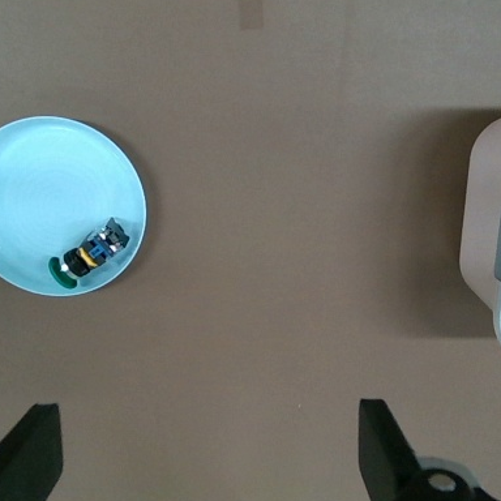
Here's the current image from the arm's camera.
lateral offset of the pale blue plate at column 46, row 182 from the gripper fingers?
Left by 0.194 meters
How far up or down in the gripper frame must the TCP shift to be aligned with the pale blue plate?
Up by 0.071 meters
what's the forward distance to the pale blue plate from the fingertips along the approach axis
0.359 meters
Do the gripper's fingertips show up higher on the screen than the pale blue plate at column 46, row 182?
No
